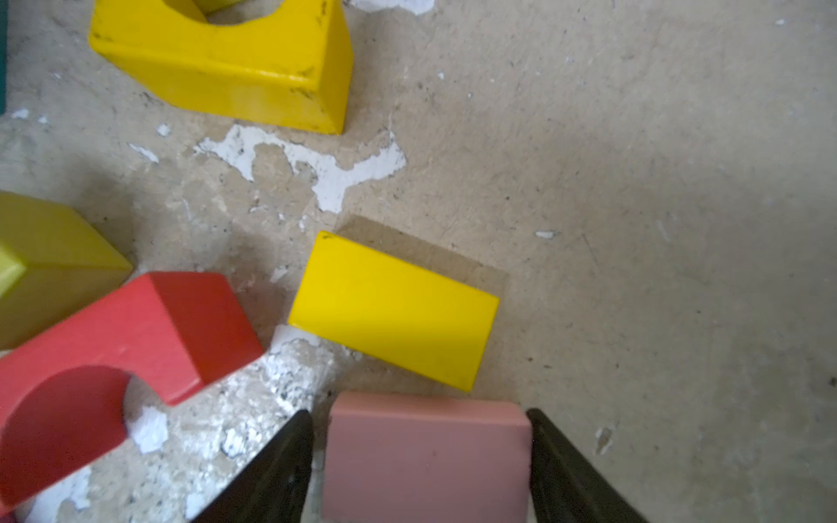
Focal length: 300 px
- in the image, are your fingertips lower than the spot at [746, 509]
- No.
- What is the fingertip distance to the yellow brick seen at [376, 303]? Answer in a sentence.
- Distance from the claw tips to the yellow brick seen at [376, 303] is estimated at 41 mm.
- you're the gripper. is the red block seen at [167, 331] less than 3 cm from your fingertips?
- No
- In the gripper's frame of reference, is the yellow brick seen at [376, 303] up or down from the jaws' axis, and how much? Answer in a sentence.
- The gripper's vertical error to the yellow brick seen at [376, 303], expressed in its own frame, is 37 mm up.
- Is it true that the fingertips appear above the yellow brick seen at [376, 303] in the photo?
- No.
